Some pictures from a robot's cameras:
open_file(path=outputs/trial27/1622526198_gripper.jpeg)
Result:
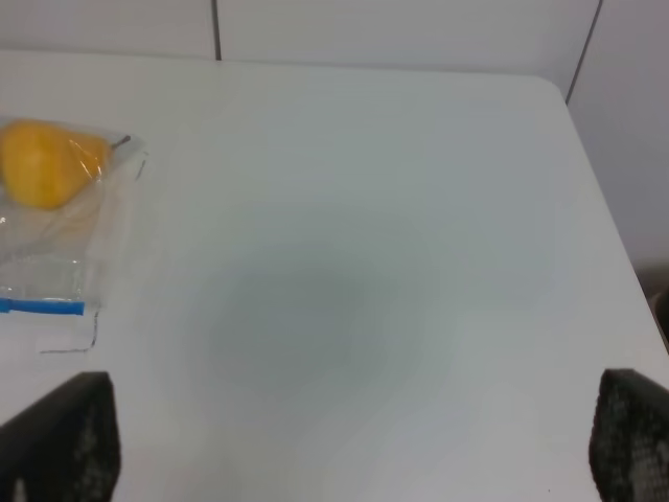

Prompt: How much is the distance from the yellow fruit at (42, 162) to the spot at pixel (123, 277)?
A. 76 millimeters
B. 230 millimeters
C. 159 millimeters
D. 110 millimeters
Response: D

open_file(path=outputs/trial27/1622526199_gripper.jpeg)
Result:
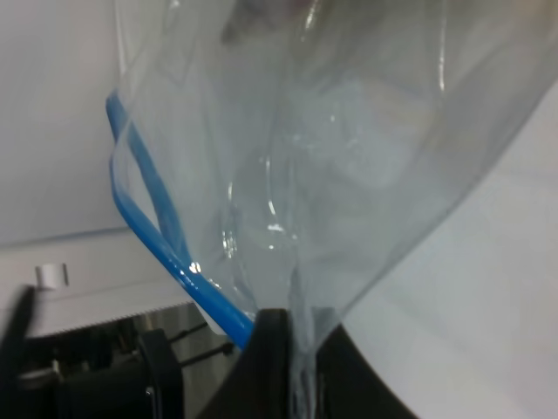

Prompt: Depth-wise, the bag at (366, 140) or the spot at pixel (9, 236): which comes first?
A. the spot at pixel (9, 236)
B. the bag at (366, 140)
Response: B

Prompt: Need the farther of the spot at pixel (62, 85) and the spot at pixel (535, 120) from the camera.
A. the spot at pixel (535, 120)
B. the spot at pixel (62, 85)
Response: B

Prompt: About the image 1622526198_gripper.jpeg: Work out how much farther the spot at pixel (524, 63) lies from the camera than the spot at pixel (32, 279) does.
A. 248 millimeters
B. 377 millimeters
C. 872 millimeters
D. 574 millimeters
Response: A

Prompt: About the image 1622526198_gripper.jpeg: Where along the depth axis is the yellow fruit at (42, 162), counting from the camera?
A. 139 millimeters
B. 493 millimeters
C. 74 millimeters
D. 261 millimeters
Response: B

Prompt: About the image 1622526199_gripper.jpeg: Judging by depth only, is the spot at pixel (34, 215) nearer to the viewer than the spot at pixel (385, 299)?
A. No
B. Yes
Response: A

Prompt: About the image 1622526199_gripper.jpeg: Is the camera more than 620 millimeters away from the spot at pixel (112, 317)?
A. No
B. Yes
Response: B

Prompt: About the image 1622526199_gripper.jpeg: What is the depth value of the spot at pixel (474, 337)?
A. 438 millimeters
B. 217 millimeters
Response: B

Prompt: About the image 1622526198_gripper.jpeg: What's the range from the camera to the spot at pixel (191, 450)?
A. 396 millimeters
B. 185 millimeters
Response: A

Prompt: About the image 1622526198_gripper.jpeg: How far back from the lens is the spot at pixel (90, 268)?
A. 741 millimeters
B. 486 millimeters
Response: B

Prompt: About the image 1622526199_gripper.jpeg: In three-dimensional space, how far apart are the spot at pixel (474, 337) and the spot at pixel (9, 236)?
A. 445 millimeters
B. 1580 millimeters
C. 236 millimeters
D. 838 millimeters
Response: D

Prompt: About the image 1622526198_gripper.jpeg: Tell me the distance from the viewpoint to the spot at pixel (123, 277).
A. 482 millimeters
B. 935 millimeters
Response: A

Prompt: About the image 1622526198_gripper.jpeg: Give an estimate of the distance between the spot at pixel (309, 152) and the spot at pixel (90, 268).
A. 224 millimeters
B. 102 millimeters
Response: A

